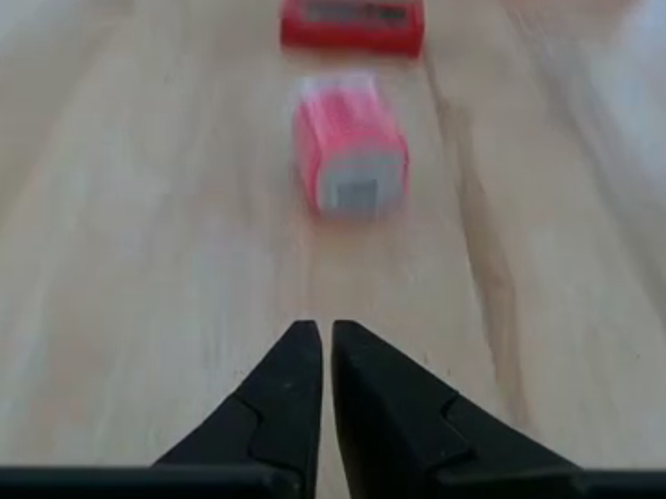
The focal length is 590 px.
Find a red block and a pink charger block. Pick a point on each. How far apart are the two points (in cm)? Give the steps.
Red block: pixel (332, 19), depth: about 25.7 cm
Pink charger block: pixel (348, 139), depth: about 16.6 cm
Offset in the image plane: about 6.8 cm
Depth offset = 25.7 - 16.6 = 9.1 cm
Straight-line distance = sqrt(offset in the image plane^2 + depth offset^2) = sqrt(6.8^2 + 9.1^2) = 11.4 cm
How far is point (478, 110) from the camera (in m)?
0.230
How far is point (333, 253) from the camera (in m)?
0.172
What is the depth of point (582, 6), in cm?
30.6
